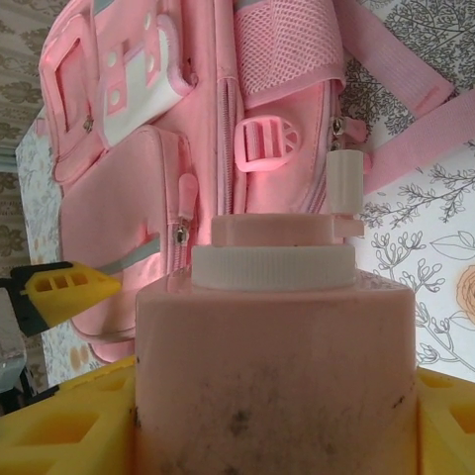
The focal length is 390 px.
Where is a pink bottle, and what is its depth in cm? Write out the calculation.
Location: (276, 358)
Edge pixels: (138, 312), (414, 312)
Apparent span = 414 - 138 = 276 px
Actual span ~ 5.2 cm
Depth = focal length * actual span / apparent span = 390 * 5.2 / 276 = 7.3 cm
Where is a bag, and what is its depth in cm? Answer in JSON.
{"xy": [234, 84], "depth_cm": 25.0}
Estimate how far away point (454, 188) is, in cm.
22.6
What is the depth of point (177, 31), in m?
0.266
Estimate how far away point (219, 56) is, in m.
0.253
